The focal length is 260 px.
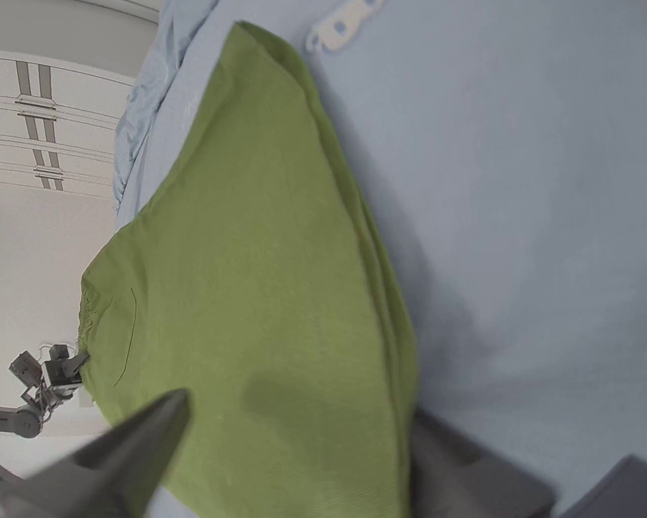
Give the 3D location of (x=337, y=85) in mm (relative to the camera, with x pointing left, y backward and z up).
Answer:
(-9, -99, 73)

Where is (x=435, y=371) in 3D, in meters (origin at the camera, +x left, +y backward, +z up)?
(-0.032, -0.067, -0.030)

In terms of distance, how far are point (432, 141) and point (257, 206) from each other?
0.264ft

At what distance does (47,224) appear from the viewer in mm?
1652

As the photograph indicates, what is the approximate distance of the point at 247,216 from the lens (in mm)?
125

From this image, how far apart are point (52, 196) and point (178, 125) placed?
2.65 meters

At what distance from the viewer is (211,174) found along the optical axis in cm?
15.7

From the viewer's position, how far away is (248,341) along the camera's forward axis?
116 mm

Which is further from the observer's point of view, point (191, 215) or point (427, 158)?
point (191, 215)

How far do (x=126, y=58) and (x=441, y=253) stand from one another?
59.53 inches

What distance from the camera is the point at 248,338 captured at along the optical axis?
0.381 ft

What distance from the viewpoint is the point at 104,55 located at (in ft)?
2.34

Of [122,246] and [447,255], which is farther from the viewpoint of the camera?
[122,246]

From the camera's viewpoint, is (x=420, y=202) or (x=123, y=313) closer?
(x=420, y=202)

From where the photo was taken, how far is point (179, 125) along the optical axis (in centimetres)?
27.7

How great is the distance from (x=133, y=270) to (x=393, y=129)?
11.47 inches

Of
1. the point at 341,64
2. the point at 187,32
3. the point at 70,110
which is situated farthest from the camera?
the point at 70,110

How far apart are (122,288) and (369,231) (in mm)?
314

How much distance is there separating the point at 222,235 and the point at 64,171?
2304 mm

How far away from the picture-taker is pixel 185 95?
11.24 inches

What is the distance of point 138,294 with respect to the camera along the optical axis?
233 millimetres

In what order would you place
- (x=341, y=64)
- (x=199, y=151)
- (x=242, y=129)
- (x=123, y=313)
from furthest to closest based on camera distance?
(x=123, y=313), (x=199, y=151), (x=242, y=129), (x=341, y=64)

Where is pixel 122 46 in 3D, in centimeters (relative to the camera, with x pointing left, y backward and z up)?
(91.0, -77.8, 106.5)
